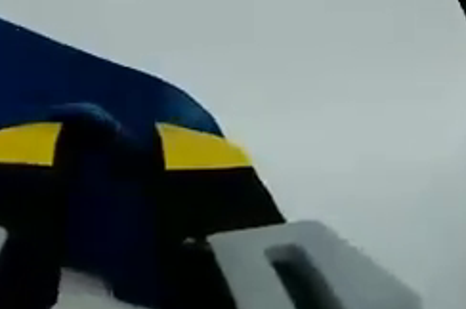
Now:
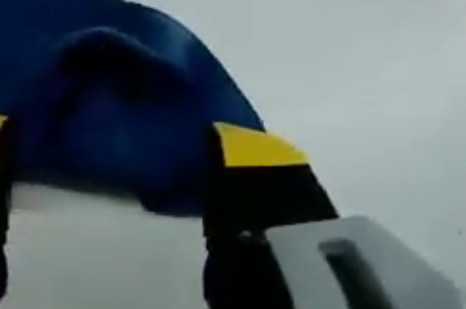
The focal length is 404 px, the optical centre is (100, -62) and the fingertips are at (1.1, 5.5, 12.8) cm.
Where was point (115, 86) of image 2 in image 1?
[91, 157]
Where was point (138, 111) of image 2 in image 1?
[109, 179]
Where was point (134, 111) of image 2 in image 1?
[106, 180]
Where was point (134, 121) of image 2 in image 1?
[106, 192]
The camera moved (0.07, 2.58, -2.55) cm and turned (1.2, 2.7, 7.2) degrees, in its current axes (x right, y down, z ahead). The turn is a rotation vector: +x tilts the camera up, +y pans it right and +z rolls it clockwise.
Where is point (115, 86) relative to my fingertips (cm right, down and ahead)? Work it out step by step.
In image 1: (91, 157)
Lens distortion: too large to triangulate
Depth by eye ≈ 15.8 cm
Right of the camera ≈ 0.6 cm
Down from the camera ≈ 6.1 cm
Offset = (right, down, depth) − fingertips = (0.6, 6.1, 15.8) − (1.1, 5.5, 12.8) = (-0.5, 0.6, 3.0) cm
Between the fingers? no
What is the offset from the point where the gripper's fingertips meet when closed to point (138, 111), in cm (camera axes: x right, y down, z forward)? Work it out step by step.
In image 1: (109, 179)
Lens distortion: too large to triangulate
Depth by eye ≈ 15.1 cm
Right of the camera ≈ 1.5 cm
Down from the camera ≈ 6.9 cm
Offset = (right, down, depth) − fingertips = (1.5, 6.9, 15.1) − (1.1, 5.5, 12.8) = (0.4, 1.4, 2.3) cm
Between the fingers? no
